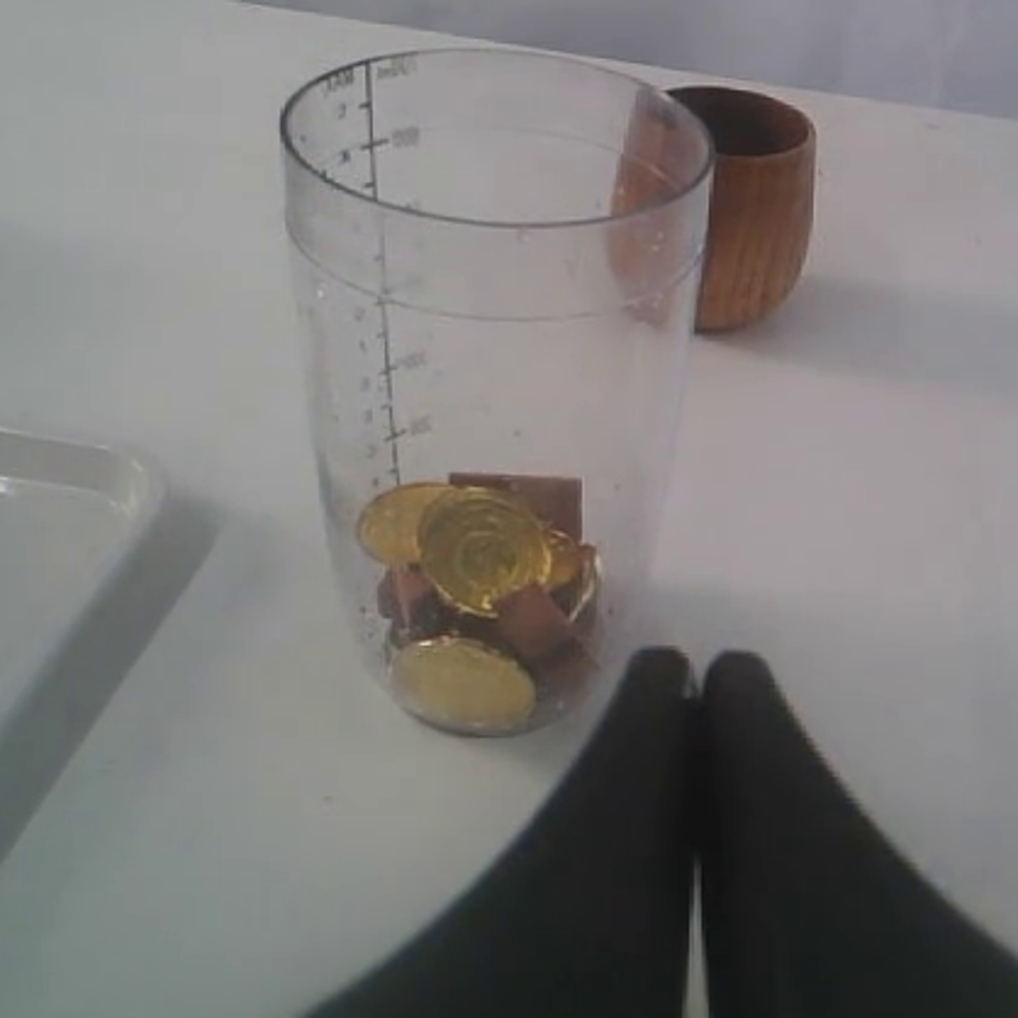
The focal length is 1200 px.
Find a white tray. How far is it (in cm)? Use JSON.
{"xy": [8, 575], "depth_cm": 34.2}
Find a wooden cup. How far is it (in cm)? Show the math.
Pixel: (736, 200)
Opposite edges: (740, 91), (765, 318)
Apparent size = √((765 - 740)² + (318 - 91)²) = 228 px
True size ≈ 8.8 cm
Depth = focal length × true size / apparent size = 1200 × 8.8 / 228 = 46.3 cm
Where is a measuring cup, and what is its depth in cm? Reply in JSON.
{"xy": [498, 381], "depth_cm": 23.5}
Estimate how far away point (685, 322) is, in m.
0.265
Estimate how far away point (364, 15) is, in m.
0.748
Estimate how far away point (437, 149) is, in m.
0.277
